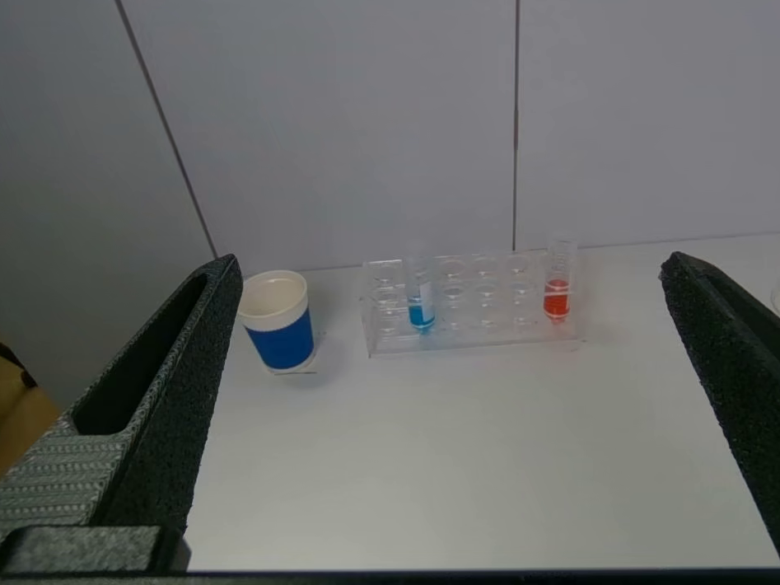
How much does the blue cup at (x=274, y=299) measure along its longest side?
109 millimeters

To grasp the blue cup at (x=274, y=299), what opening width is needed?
65 millimeters

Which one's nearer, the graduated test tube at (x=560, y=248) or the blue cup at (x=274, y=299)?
the blue cup

